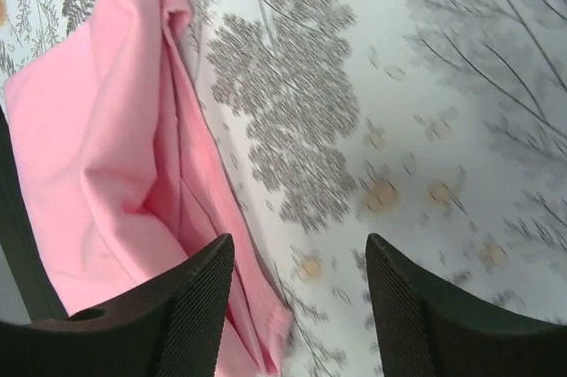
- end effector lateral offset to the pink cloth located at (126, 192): Left 9 cm
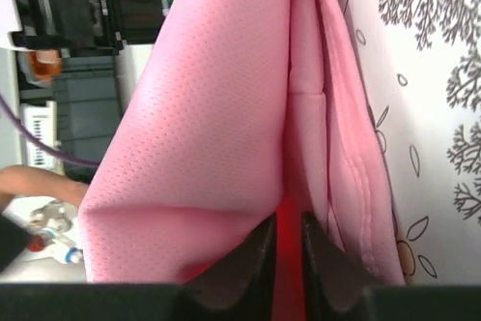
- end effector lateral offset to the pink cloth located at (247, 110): Left 1 cm
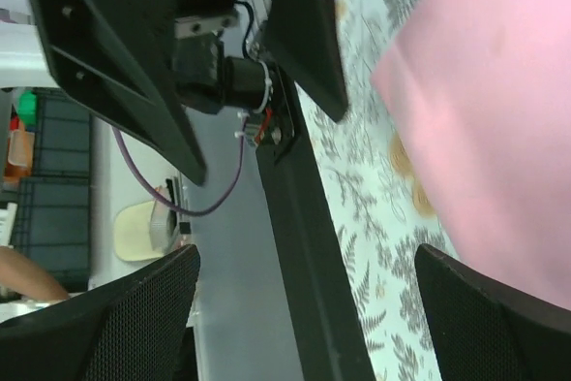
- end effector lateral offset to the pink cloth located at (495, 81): Right 11 cm
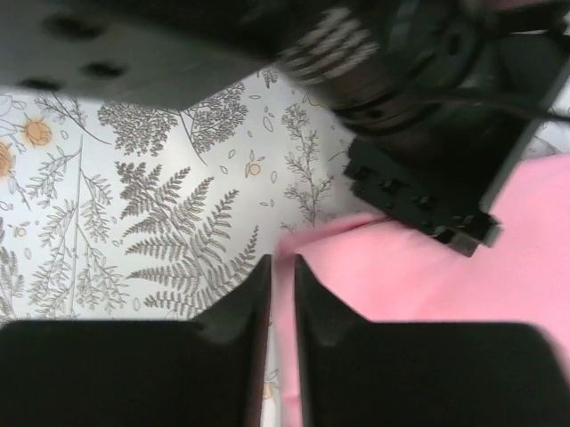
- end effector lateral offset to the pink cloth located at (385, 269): Right 6 cm
